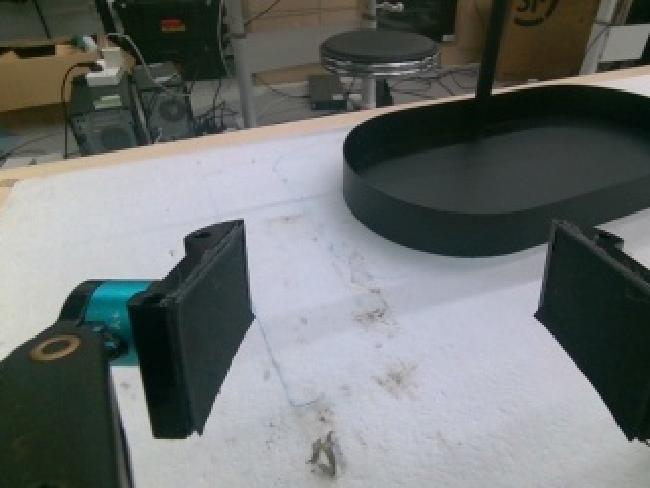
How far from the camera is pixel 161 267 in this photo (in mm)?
254

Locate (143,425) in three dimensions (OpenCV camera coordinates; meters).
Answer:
(-0.070, 0.071, 0.177)

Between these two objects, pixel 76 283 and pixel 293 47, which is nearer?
pixel 76 283

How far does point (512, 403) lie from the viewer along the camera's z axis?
174 millimetres

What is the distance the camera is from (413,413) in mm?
174

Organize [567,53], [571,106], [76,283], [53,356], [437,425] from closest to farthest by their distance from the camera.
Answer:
[53,356] < [437,425] < [76,283] < [571,106] < [567,53]

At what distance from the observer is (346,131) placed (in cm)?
39.7

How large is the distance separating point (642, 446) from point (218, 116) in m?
2.022

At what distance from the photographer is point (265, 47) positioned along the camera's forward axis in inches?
69.97

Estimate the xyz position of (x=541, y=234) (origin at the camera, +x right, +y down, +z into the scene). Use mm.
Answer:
(126, -5, 248)

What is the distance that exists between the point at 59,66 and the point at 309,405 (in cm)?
217.7

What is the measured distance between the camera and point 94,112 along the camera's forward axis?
1272 millimetres

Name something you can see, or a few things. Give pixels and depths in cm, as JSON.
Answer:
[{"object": "tray", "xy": [525, 218], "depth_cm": 23.7}]

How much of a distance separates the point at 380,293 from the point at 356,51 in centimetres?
97.3

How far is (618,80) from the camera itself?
0.498 metres

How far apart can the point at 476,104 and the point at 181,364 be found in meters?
0.349

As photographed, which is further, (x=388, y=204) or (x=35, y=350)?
(x=388, y=204)

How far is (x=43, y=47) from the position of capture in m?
2.057
